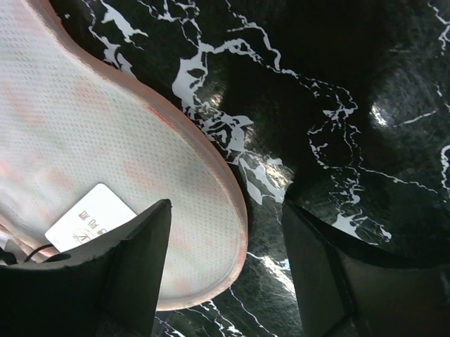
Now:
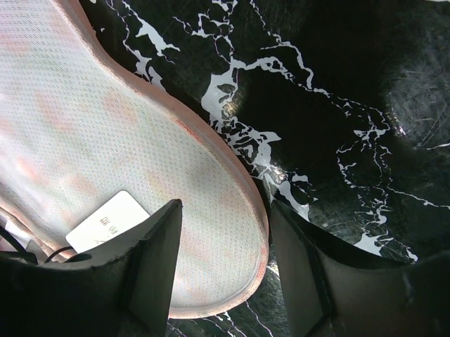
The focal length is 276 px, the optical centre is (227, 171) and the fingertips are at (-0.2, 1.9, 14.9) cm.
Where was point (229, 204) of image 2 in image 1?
[206, 191]
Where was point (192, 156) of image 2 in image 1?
[166, 144]
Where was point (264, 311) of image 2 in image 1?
[249, 298]
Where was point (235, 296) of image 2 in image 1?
[218, 284]
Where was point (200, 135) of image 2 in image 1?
[172, 121]
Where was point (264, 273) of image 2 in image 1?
[244, 259]
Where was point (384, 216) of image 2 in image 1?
[357, 196]
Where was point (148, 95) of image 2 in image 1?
[118, 83]
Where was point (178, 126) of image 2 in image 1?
[151, 114]
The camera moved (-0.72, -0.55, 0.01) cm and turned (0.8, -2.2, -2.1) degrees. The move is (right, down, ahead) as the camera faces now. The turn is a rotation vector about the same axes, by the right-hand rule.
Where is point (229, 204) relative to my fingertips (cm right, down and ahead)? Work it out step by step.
In image 1: (206, 191)
Lens distortion: small
Without the rotation = (206, 191) rotated by (-0.8, 2.2, 2.1) degrees = (216, 194)
Disparity in x = 216 - 229 = -13 px
Pixels from centre = 216 - 227 = -11 px
Depth = (focal length * move right - pixels from centre * move ahead) / disparity = (276 * (-0.72) - (-11) * 0.01) / (-13) = (-198.72 - (-0.11)) / (-13) = -198.61 / (-13) = 15.3 cm
Right of the camera = (x - centre x) * depth / focal length = (229 - 227) * 15.3 / 276 = 0.1 cm
Down from the camera = (y - centre y) * depth / focal length = (204 - 171) * 15.3 / 276 = 1.8 cm
From the fingertips = (right, down, depth) - fingertips = (0.1, 1.8, 15.3) - (-0.2, 1.9, 14.9) = (0.3, -0.1, 0.4) cm
Would the fingertips close on that exact spot? yes
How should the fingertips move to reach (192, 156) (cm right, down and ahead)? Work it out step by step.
In image 1: (166, 144)
Lens distortion: small
Without the rotation = (166, 144) rotated by (-0.8, 2.2, 2.1) degrees = (178, 146)
Disparity in x = 178 - 192 = -14 px
Pixels from centre = 178 - 227 = -49 px
Depth = (focal length * move right - pixels from centre * move ahead) / disparity = (276 * (-0.72) - (-49) * 0.01) / (-14) = (-198.72 - (-0.49)) / (-14) = -198.23 / (-14) = 14.2 cm
Right of the camera = (x - centre x) * depth / focal length = (192 - 227) * 14.2 / 276 = -1.8 cm
Down from the camera = (y - centre y) * depth / focal length = (156 - 171) * 14.2 / 276 = -0.8 cm
From the fingertips = (right, down, depth) - fingertips = (-1.8, -0.8, 14.2) - (-0.2, 1.9, 14.9) = (-1.6, -2.7, -0.7) cm
Would the fingertips close on that exact spot? no
